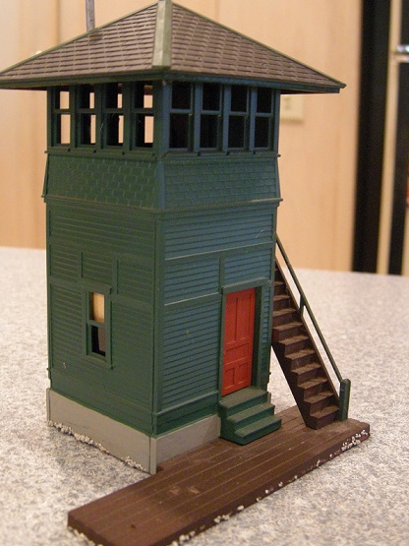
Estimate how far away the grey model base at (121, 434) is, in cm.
17.8
